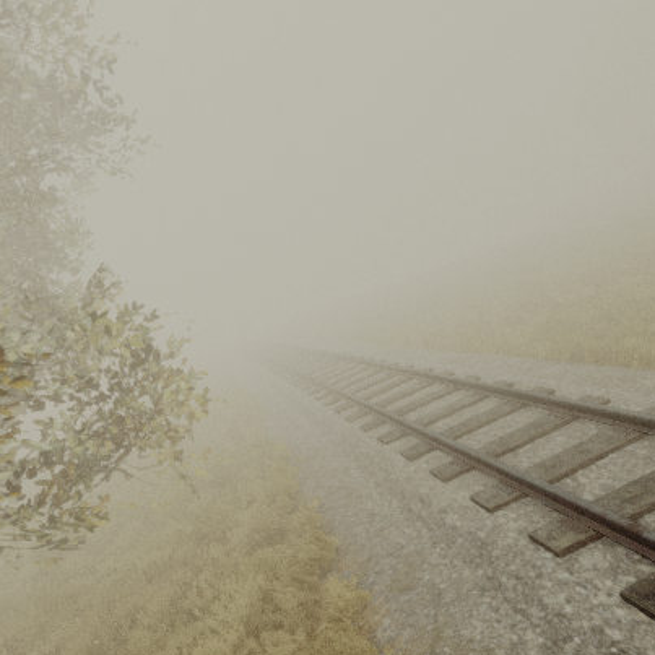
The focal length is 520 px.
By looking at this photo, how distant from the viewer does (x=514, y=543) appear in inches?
200

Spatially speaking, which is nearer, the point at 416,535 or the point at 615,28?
the point at 416,535

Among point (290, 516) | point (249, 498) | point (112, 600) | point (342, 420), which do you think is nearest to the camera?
point (112, 600)

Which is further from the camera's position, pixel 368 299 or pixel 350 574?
pixel 368 299

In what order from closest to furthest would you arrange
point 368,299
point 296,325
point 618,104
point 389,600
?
point 389,600 → point 368,299 → point 296,325 → point 618,104

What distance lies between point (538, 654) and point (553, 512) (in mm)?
1623

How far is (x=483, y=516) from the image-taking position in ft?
18.7

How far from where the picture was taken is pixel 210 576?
297 inches

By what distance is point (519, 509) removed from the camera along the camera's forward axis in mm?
5597

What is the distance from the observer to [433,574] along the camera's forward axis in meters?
5.30

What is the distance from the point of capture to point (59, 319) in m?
6.75

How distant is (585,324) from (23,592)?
13217 millimetres

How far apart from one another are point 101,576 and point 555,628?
8.10 meters

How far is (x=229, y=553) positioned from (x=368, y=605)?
10.8 feet

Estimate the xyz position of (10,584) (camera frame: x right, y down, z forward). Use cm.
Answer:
(-666, 540, 1028)

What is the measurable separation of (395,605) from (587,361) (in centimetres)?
644

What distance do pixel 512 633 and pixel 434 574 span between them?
112 cm

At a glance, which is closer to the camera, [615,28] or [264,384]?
[264,384]

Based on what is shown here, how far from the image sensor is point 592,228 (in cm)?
2957

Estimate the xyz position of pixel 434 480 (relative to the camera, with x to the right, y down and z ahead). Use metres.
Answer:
(1.35, 1.99, 6.95)

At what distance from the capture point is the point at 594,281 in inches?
634

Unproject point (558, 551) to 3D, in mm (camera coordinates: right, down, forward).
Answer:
(1921, 1903, 4657)

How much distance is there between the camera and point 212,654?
5213 mm
